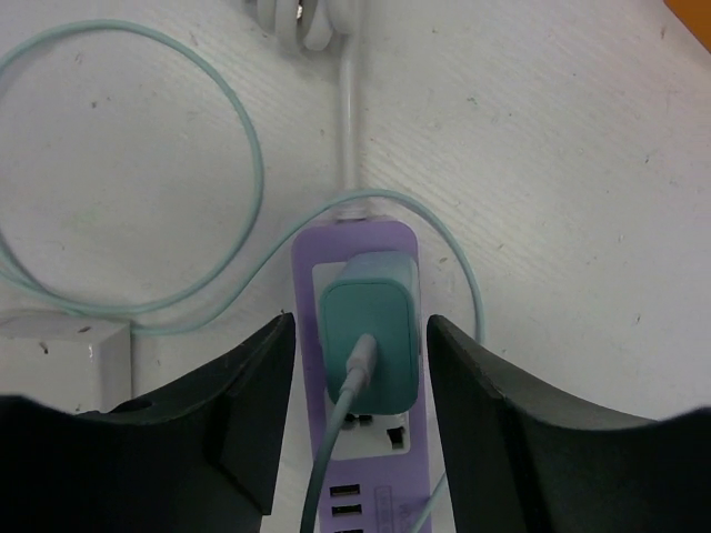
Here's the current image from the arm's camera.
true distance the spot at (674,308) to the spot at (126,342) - 26 cm
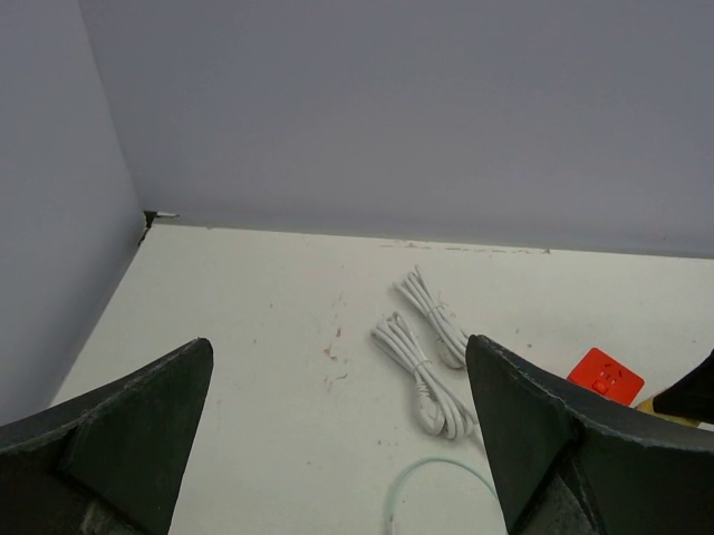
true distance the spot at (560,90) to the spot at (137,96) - 58 cm
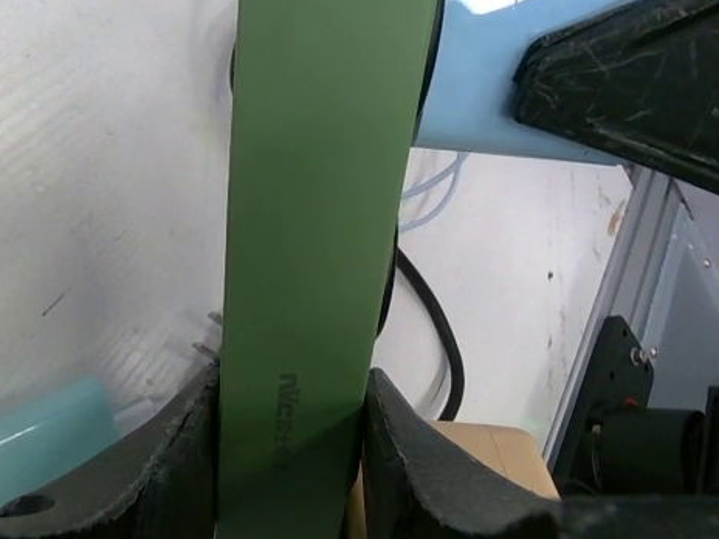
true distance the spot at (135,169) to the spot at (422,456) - 18 cm
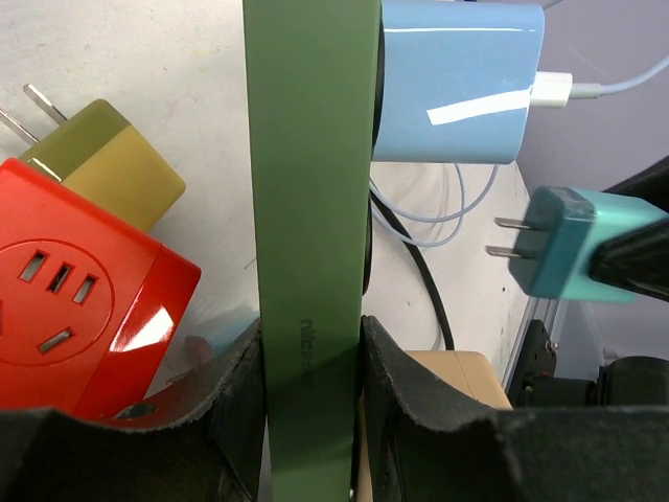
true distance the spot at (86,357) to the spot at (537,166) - 59 cm
